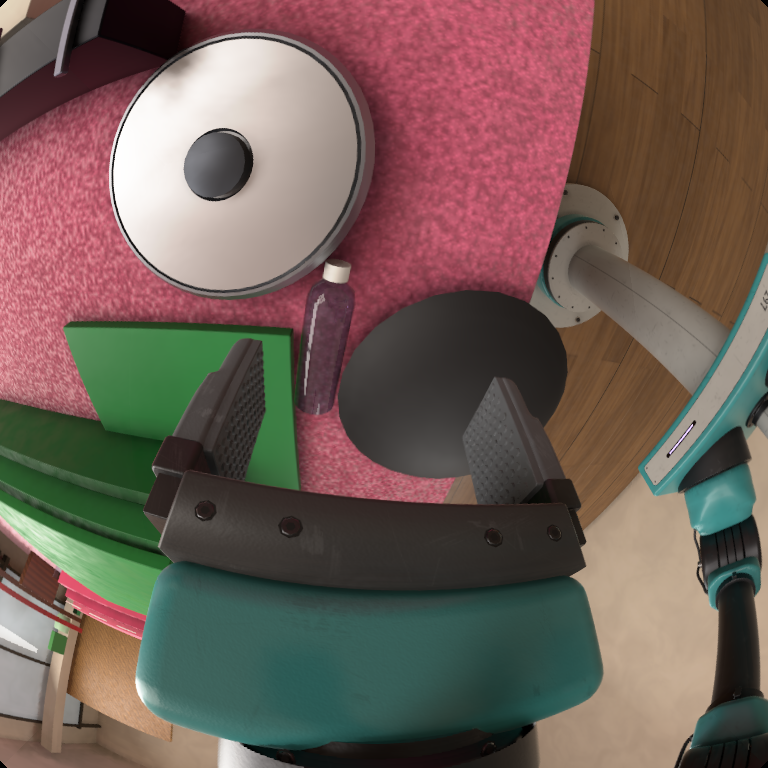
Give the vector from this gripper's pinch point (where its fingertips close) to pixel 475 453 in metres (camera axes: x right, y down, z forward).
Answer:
(0.043, 0.025, 0.001)

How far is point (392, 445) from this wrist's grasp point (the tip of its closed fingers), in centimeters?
24.6

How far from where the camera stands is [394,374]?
1.018 feet

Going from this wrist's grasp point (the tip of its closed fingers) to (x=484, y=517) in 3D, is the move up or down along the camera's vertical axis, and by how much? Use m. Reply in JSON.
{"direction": "down", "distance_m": 0.026}

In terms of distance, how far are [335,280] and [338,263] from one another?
0.016 meters

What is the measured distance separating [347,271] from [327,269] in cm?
1.7

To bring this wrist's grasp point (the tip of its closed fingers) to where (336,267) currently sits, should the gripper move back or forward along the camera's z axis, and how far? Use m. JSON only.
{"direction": "forward", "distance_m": 0.119}

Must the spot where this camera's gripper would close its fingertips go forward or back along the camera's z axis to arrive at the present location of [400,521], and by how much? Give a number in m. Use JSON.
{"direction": "back", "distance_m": 0.068}

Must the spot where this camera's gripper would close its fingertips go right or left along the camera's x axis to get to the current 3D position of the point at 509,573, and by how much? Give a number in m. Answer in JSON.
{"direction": "right", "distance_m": 0.030}

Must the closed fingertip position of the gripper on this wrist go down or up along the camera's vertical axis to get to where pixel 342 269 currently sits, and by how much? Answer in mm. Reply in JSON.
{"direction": "up", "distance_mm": 98}

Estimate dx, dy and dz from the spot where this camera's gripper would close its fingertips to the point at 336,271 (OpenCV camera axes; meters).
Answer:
(-0.035, -0.096, 0.121)

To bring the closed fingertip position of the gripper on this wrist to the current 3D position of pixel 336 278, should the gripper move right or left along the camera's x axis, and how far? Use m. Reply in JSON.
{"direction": "left", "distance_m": 0.035}

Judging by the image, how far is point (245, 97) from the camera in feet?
0.504

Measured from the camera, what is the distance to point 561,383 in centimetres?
34.0

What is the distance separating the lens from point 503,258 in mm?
282

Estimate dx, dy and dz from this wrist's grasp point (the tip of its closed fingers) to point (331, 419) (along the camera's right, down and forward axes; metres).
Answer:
(-0.061, 0.039, 0.264)

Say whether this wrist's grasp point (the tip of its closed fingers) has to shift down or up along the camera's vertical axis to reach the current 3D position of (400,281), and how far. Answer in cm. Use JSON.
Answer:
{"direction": "up", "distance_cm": 10.0}

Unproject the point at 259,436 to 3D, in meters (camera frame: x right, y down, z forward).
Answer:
(-0.156, 0.066, 0.383)

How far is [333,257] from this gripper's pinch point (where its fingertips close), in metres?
0.191
